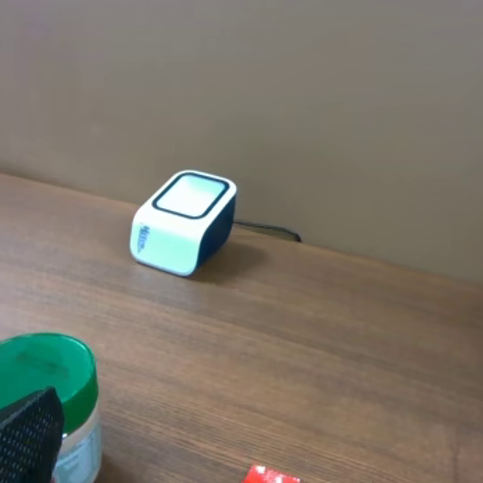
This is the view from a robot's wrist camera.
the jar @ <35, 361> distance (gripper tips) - 8 inches
